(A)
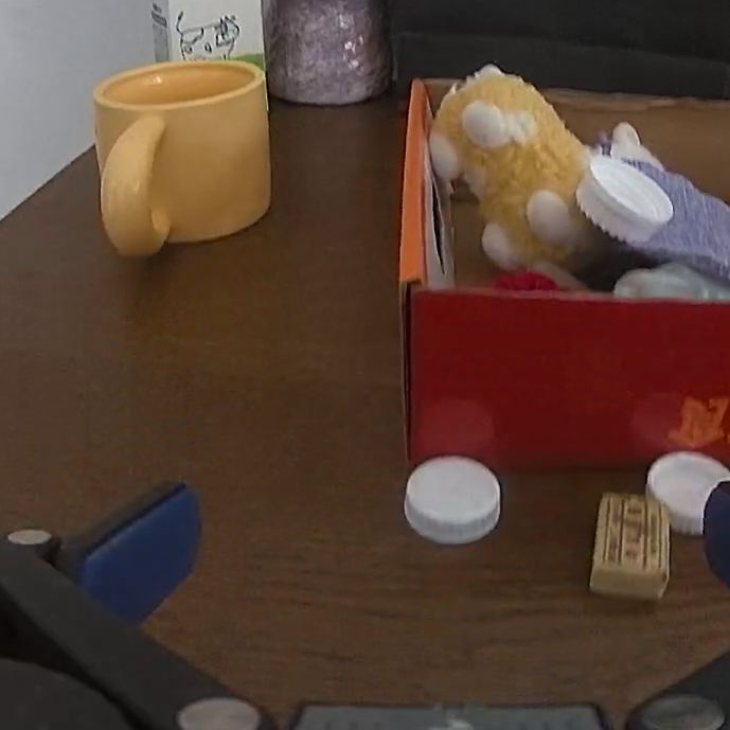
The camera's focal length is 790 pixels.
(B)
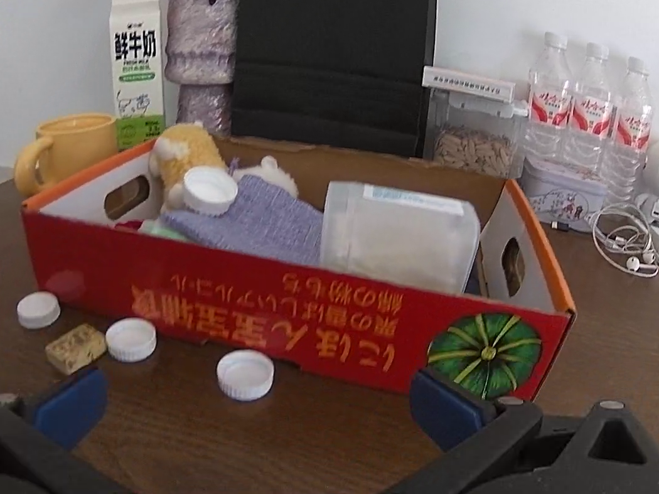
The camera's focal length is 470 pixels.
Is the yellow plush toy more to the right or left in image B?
left
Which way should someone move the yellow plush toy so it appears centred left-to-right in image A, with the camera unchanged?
left
